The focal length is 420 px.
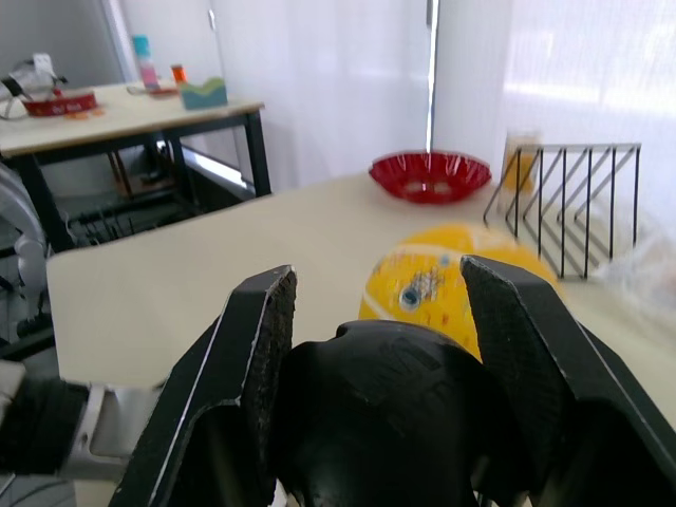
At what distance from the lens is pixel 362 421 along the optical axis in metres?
0.063

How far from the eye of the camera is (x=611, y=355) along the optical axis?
61 millimetres

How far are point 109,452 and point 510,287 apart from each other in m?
0.297

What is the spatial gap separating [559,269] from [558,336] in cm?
56.4

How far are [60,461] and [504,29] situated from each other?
99.8cm

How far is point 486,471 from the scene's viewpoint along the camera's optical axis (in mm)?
63

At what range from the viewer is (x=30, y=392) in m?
0.264

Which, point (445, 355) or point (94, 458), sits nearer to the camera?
point (445, 355)

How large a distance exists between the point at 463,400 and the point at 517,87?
3.140 ft

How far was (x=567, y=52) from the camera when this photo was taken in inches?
30.27

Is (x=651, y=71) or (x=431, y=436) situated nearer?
(x=431, y=436)

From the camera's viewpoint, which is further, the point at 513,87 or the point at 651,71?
the point at 513,87

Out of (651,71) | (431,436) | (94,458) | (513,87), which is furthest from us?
(513,87)

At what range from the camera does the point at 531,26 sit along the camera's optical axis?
31.99 inches

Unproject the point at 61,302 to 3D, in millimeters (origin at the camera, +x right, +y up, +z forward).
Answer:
(-403, -75, 603)

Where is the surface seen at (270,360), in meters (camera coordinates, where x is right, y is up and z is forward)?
(-0.011, -0.019, 0.072)

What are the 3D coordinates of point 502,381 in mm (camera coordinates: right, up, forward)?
(30, -24, 75)

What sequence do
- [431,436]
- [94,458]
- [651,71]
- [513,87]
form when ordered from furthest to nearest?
[513,87] > [651,71] > [94,458] > [431,436]

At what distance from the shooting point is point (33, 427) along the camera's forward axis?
255mm

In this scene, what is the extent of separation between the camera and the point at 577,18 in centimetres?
73.9

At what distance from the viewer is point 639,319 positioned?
0.462 m
